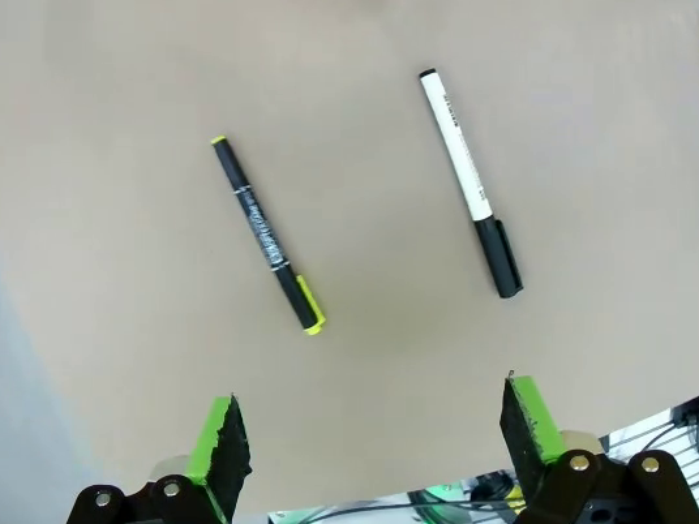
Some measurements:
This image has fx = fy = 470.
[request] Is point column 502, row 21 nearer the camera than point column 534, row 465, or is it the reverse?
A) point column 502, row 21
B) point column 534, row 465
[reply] B
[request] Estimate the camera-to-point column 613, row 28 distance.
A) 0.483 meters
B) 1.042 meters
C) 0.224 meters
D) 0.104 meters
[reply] C
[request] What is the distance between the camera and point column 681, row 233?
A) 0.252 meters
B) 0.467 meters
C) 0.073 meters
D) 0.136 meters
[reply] A
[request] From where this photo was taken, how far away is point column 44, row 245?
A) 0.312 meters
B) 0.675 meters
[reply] A
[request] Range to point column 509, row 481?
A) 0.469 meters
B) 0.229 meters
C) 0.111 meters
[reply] A
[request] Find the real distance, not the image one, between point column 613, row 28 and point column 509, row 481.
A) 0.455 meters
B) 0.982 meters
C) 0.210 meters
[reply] A
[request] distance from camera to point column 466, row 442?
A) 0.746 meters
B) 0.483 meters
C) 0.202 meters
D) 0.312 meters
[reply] D
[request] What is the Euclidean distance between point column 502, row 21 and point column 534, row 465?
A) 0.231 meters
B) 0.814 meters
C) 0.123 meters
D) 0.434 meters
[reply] A
